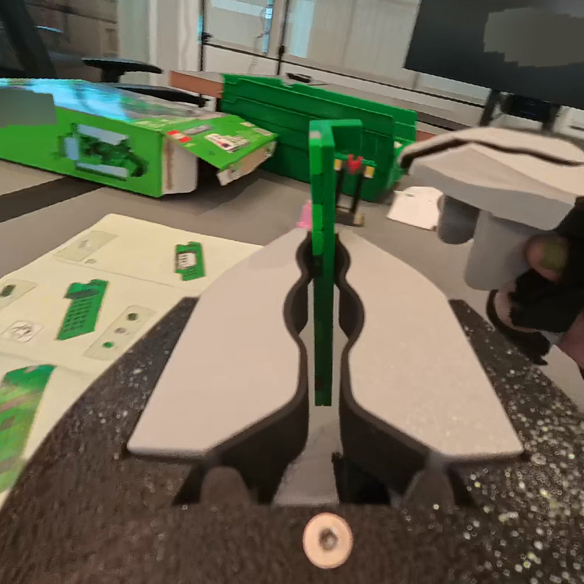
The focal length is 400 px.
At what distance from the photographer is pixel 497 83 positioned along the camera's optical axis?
237.9cm

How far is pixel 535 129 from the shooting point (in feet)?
0.578

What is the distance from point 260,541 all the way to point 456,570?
24 millimetres

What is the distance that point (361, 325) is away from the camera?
3.48 inches

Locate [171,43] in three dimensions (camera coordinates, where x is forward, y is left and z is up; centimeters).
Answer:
(384.6, 116.3, 245.6)

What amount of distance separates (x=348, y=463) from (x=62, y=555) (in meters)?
0.171

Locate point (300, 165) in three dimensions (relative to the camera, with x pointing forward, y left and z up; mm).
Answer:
(614, -17, 202)

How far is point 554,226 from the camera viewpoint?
0.441ft

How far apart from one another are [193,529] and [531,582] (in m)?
0.041

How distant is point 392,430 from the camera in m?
0.068

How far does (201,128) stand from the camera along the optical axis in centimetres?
47.9

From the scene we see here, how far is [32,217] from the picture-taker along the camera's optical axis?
37.7 centimetres

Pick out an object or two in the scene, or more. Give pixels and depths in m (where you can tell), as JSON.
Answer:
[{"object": "open instruction booklet", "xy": [0, 300], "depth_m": 0.269}, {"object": "green toy box", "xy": [78, 145], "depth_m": 0.451}, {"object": "green bin", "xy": [310, 114]}, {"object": "thin green brick plate", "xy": [322, 280], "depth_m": 0.122}]

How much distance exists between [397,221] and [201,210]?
263 millimetres

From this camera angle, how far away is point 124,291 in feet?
0.985
